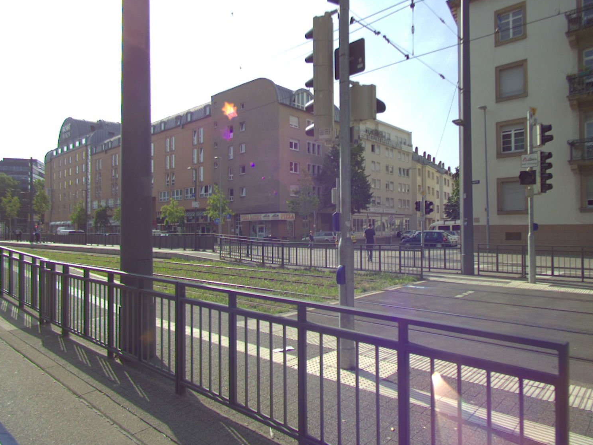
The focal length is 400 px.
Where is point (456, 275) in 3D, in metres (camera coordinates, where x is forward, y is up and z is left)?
(12.01, -1.55, -4.83)

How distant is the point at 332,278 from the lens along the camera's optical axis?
11.6m

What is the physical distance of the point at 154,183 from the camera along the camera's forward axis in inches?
2614

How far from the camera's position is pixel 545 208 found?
69.2 feet

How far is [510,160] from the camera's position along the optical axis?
72.9 ft

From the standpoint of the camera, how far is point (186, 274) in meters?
13.7

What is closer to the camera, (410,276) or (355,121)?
(355,121)

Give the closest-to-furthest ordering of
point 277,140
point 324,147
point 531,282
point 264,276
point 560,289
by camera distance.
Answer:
1. point 560,289
2. point 531,282
3. point 264,276
4. point 277,140
5. point 324,147

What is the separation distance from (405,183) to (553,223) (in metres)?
51.9

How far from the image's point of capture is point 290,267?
50.7 ft

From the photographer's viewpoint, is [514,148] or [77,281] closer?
[77,281]

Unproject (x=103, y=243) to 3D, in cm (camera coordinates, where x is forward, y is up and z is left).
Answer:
(3122, -159, 1520)

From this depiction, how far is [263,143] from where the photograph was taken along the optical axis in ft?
156

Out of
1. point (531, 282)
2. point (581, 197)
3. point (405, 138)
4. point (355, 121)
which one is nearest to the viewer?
point (355, 121)

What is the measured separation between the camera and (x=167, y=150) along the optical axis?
210ft

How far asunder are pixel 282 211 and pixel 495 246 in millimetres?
35002

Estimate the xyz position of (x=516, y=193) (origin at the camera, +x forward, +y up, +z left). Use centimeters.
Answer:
(2219, 155, -1234)

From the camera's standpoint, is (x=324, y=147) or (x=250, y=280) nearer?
(x=250, y=280)

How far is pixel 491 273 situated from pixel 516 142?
41.9 ft

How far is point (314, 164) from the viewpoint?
167ft

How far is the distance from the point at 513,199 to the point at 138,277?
785 inches

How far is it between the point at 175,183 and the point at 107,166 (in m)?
25.6

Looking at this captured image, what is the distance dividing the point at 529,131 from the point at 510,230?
5.35 meters
